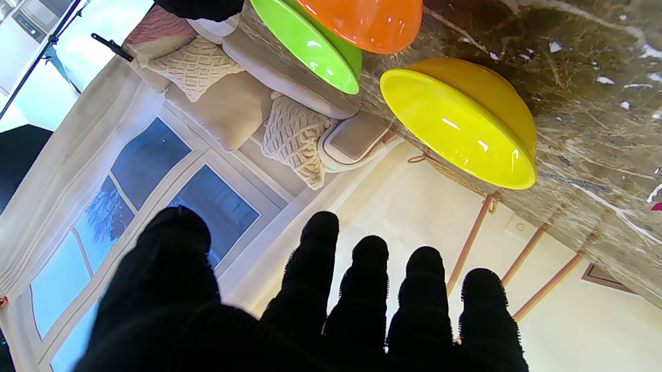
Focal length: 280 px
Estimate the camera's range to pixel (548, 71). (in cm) 18cm
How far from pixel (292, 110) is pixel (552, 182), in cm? 56cm
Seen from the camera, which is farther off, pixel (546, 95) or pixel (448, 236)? pixel (448, 236)
